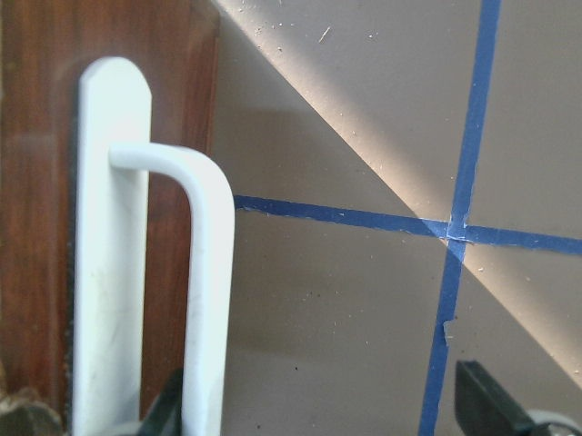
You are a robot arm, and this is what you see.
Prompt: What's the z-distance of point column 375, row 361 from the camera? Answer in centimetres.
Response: 26.5 cm.

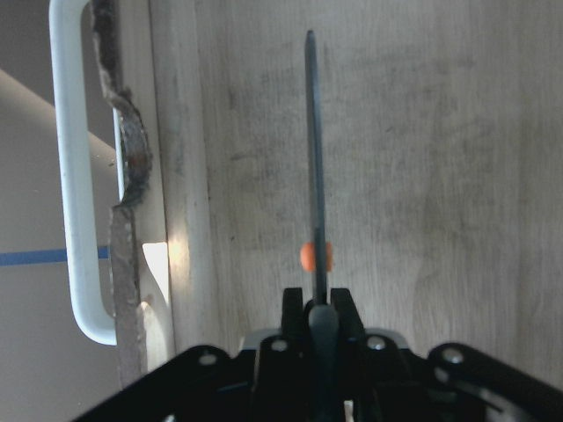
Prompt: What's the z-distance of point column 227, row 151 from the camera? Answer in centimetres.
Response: 21.2 cm.

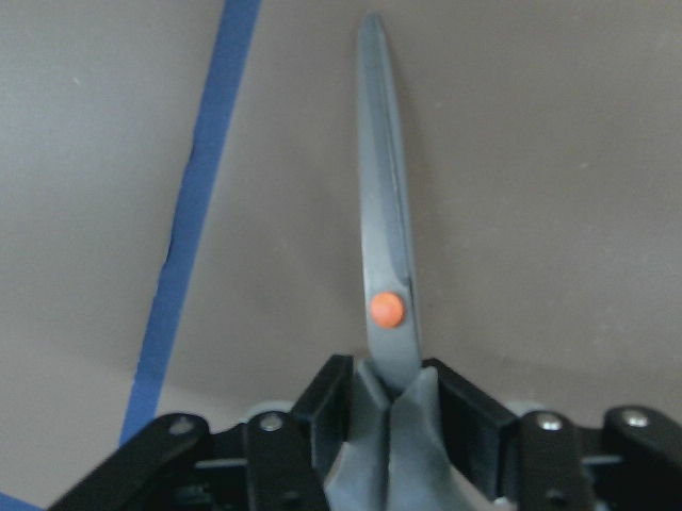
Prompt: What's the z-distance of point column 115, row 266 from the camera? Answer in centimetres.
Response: 15.6 cm.

